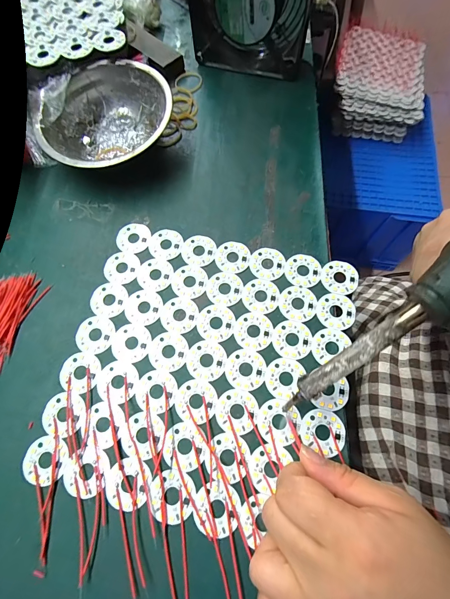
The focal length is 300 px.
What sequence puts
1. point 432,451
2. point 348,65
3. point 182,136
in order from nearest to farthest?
1. point 432,451
2. point 182,136
3. point 348,65

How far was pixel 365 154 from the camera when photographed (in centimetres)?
93.0

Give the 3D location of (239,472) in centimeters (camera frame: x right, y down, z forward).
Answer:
(1.0, 11.8, 20.5)

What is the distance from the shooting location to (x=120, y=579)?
0.185m

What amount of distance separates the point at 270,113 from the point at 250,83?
0.183ft

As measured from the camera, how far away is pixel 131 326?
0.802 feet

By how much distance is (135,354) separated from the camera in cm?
23.5

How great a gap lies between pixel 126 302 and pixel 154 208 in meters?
0.097

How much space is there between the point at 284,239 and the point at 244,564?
237mm

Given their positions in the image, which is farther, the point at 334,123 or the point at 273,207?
the point at 334,123

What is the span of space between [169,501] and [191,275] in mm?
166

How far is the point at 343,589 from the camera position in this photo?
0.466 ft

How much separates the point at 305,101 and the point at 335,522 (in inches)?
14.83

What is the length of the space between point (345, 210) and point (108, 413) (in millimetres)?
846

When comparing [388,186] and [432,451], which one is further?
[388,186]

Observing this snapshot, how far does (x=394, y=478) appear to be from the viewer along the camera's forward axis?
0.794ft

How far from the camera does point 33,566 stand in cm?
18.9

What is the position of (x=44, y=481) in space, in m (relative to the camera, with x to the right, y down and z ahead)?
(-0.123, 0.124, 0.206)

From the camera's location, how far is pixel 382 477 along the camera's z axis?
246mm

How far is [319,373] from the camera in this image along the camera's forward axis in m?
0.182

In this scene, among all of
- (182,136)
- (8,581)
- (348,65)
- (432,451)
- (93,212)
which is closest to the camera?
(8,581)

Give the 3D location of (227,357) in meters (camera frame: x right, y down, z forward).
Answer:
(0.002, 0.045, 0.233)

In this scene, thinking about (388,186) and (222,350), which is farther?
(388,186)
